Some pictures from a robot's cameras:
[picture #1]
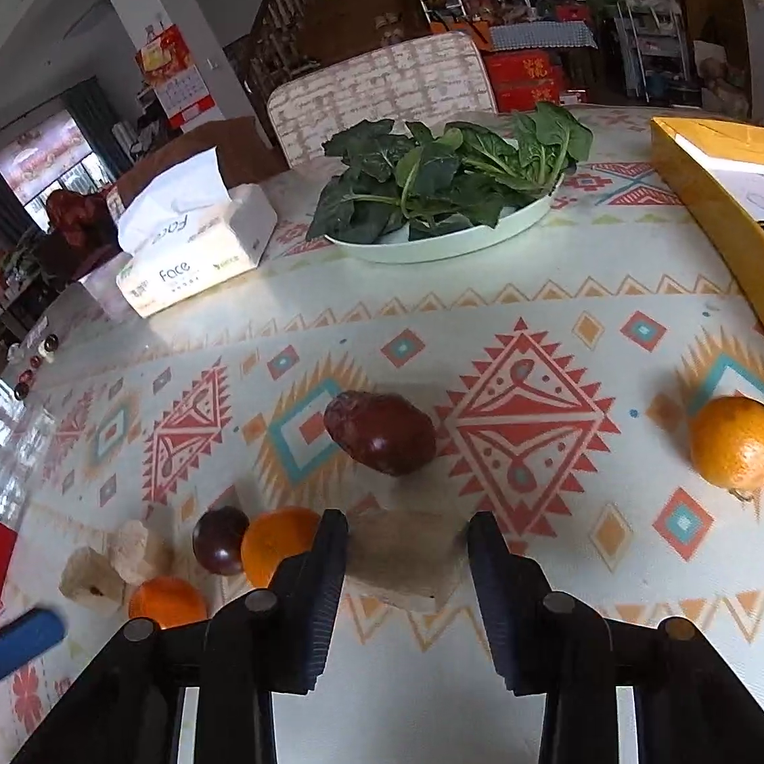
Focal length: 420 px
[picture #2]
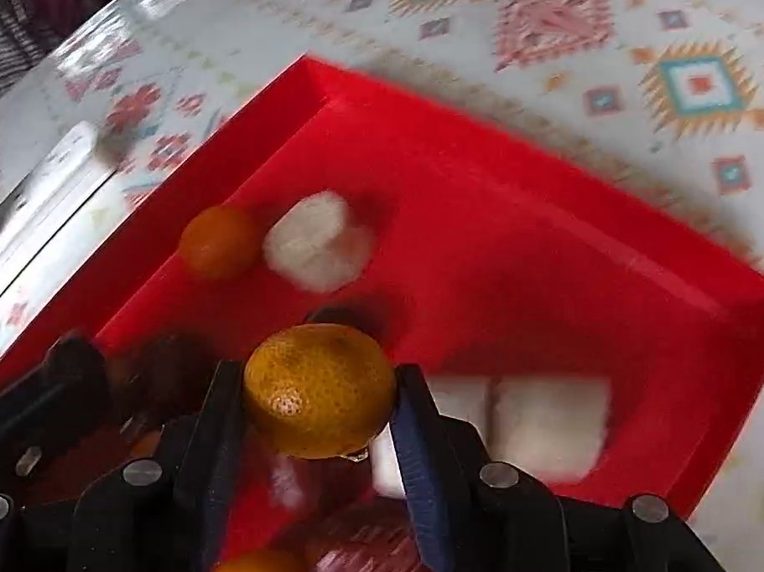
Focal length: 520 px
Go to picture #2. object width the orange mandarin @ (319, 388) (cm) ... 3.3
